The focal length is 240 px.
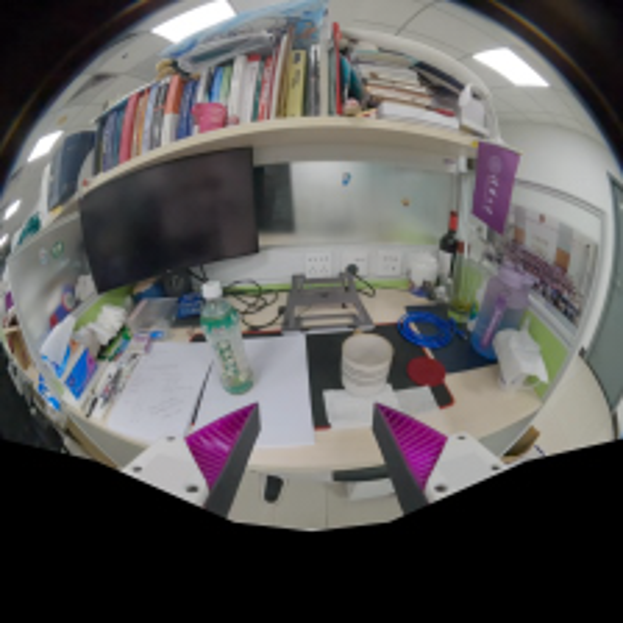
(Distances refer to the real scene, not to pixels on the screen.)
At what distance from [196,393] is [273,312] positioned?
1.088 feet

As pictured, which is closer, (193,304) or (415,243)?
(193,304)

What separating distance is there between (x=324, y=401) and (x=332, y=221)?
53.1 cm

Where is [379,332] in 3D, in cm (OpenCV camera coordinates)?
(16.6, 5.3, 58.4)

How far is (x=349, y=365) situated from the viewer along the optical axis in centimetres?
38.9

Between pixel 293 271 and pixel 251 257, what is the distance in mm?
140

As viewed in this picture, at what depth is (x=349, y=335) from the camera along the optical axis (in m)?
0.578

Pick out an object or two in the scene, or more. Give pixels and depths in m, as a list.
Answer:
- desk (293, 457): 0.320 m
- monitor (171, 215): 0.536 m

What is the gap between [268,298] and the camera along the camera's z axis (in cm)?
75.6

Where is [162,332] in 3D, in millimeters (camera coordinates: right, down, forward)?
(-410, 59, 574)

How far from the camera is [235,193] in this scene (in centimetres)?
57.3

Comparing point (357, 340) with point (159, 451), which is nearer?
point (159, 451)

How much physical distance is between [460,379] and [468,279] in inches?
11.57

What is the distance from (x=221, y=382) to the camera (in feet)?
1.354

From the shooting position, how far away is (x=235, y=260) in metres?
0.737

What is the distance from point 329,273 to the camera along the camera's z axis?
76.1 centimetres

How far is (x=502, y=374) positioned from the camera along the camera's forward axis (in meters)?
0.366

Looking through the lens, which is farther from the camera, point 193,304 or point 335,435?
point 193,304
